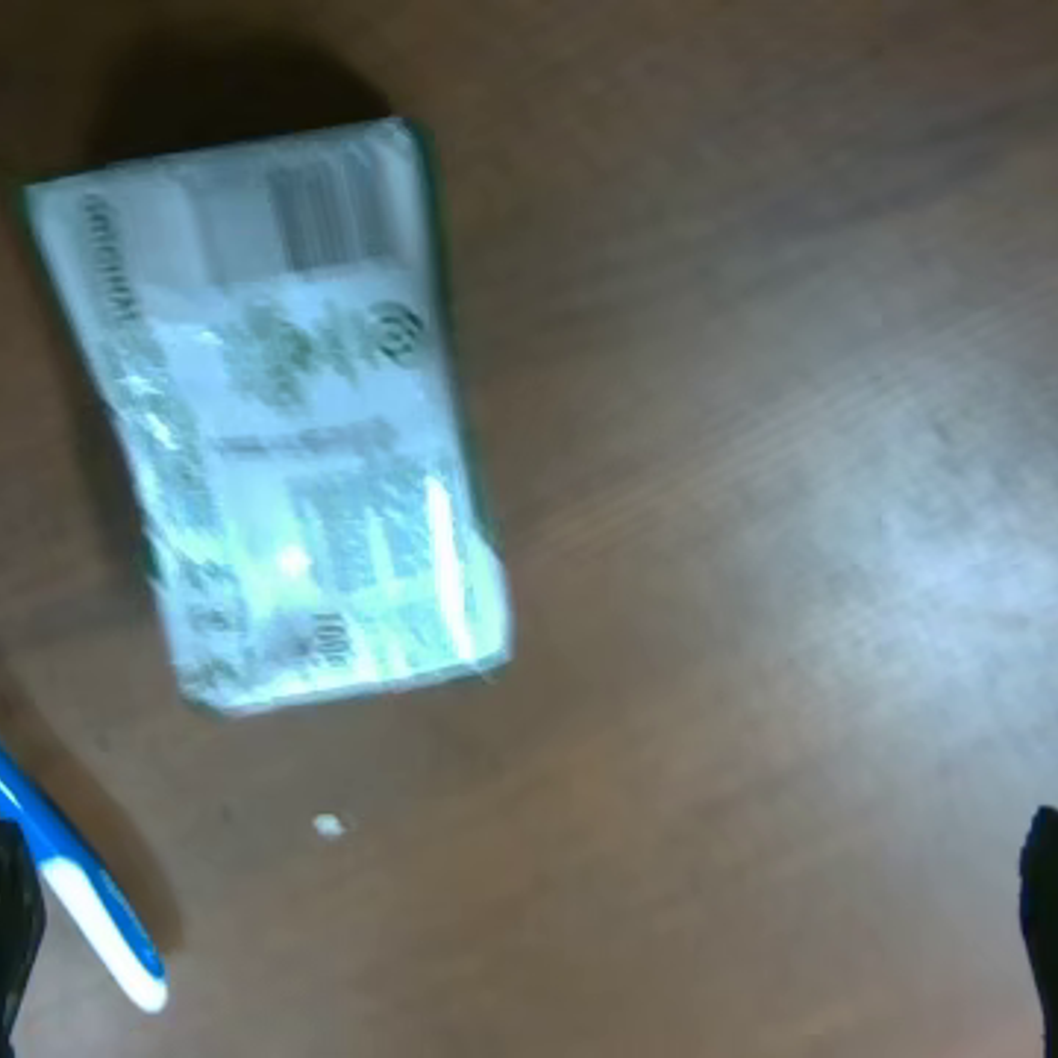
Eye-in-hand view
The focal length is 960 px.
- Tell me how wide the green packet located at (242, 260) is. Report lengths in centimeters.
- 5.0 centimeters
